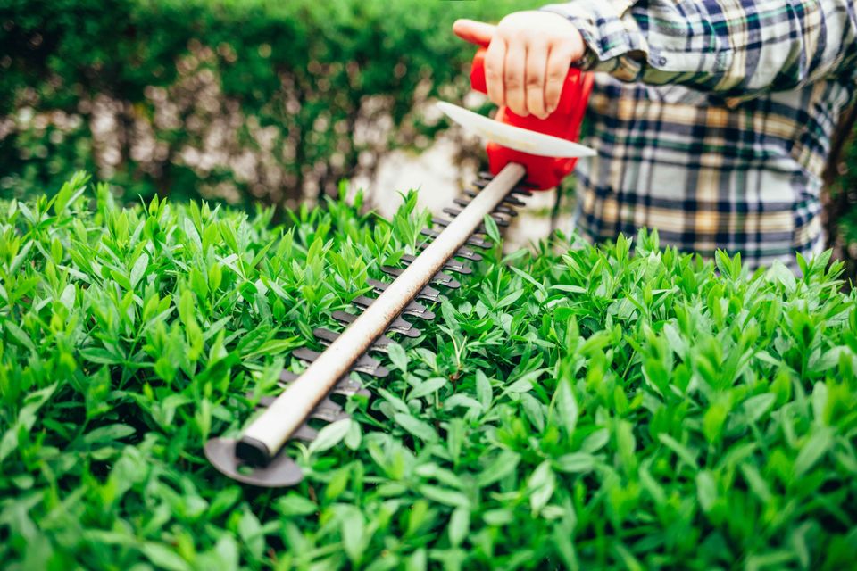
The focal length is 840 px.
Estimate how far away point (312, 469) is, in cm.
56.2
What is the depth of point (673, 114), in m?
1.001
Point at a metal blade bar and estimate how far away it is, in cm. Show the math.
Position in the image: (366, 329)
Edges: (243, 460), (521, 166)
Size in the image = √((521 - 243)² + (460 - 166)²) = 405 px
Real size ≈ 30.3 cm
Depth = focal length × real size / size in the image = 840 × 30.3 / 405 = 62.8 cm
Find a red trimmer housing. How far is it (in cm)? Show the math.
Position in the image: (547, 126)
Edges: (540, 188), (569, 70)
Size in the image = √((569 - 540)² + (188 - 70)²) = 122 px
Real size ≈ 13.0 cm
Depth = focal length × real size / size in the image = 840 × 13.0 / 122 = 89.5 cm
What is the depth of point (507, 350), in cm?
68.7
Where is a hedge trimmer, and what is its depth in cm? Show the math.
Position in the image: (412, 284)
Edges: (237, 480), (587, 77)
Size in the image = √((587 - 237)² + (480 - 77)²) = 534 px
Real size ≈ 45.0 cm
Depth = focal length × real size / size in the image = 840 × 45.0 / 534 = 70.8 cm
